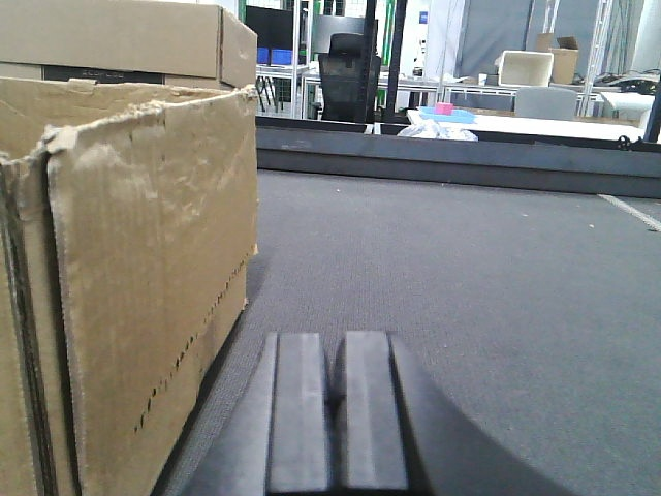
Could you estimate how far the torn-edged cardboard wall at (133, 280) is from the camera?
21.3 cm.
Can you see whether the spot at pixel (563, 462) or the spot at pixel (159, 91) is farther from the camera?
The spot at pixel (159, 91).
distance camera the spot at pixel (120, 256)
20.1 cm.
